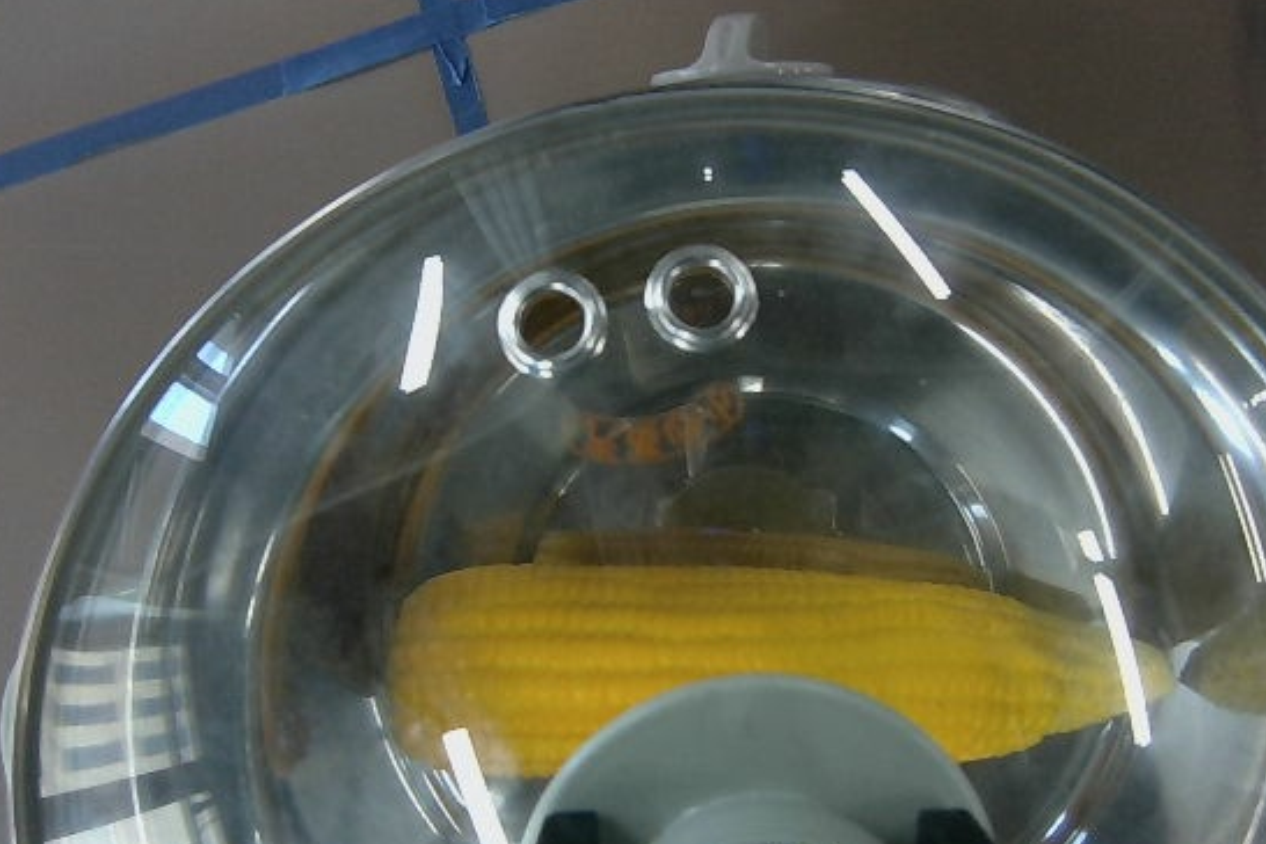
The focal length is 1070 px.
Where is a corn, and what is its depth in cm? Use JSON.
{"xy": [529, 655], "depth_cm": 22.8}
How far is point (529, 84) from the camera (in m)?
0.310
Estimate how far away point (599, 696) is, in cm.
22.7
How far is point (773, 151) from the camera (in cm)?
19.4
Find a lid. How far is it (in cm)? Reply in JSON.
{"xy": [1132, 604], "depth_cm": 22.1}
